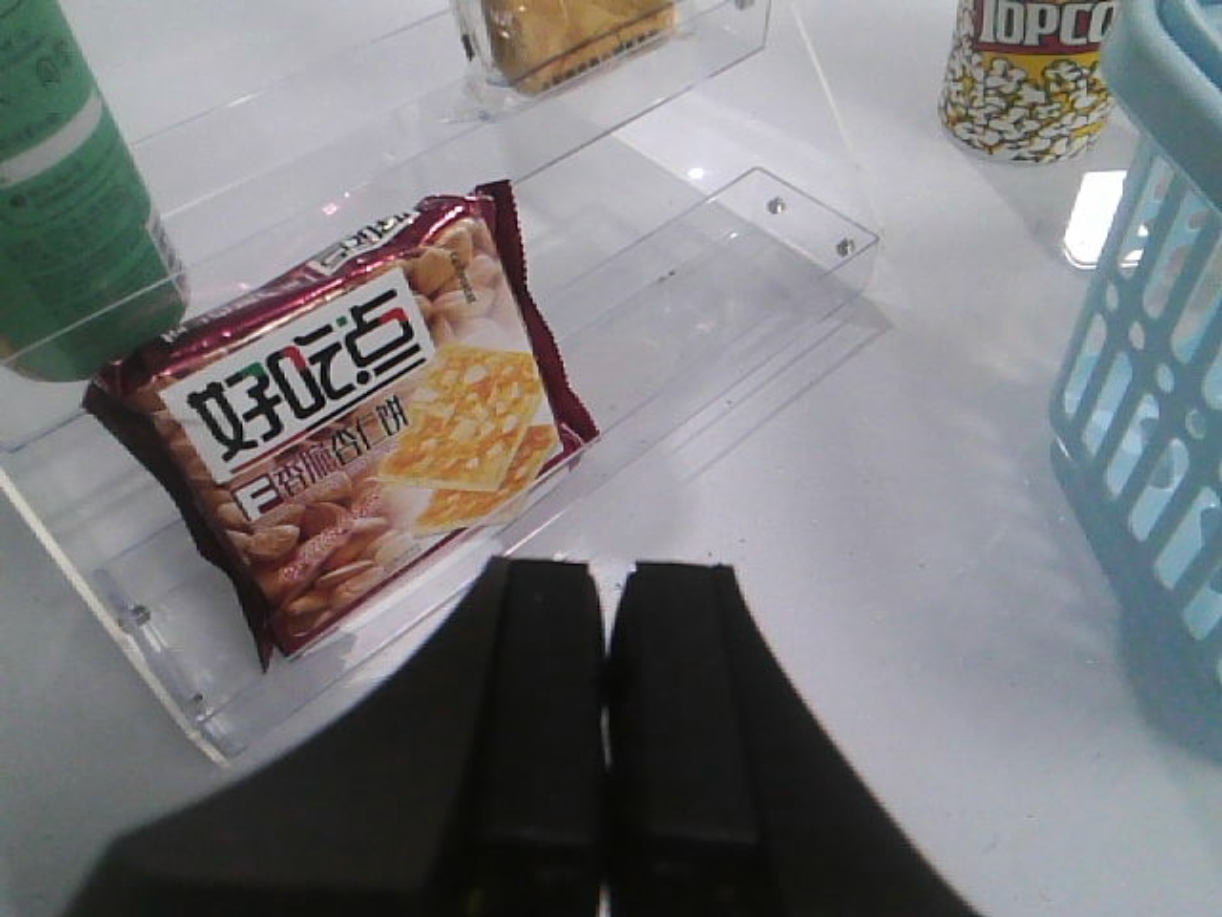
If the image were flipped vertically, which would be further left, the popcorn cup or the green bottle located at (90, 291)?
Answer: The green bottle.
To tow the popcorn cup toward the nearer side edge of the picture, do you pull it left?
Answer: No.
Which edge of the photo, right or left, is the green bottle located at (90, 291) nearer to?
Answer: Left.
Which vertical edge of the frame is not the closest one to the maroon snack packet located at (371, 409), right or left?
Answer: Right.
